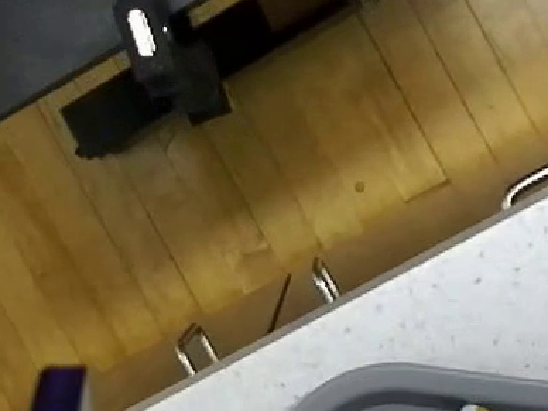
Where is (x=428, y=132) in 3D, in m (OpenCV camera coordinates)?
(0.188, -0.089, 1.309)

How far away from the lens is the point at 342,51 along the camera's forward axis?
4.312 feet

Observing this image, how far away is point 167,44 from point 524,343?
0.643ft

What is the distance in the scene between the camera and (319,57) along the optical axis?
1316 mm

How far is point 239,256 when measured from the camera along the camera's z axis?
1326 millimetres

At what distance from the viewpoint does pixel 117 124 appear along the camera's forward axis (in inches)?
49.83

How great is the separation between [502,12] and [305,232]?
1.164 feet

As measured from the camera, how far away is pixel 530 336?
0.447 m

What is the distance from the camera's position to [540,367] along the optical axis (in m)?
0.447

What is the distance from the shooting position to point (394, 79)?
1311mm

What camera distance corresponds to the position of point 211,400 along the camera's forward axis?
45.5cm

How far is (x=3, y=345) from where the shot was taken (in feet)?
4.407

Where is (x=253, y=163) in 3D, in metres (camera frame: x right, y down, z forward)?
(-0.028, -0.053, 1.323)

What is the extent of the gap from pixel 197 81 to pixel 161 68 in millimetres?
93

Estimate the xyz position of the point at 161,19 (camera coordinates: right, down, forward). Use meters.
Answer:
(-0.045, -0.073, 0.412)
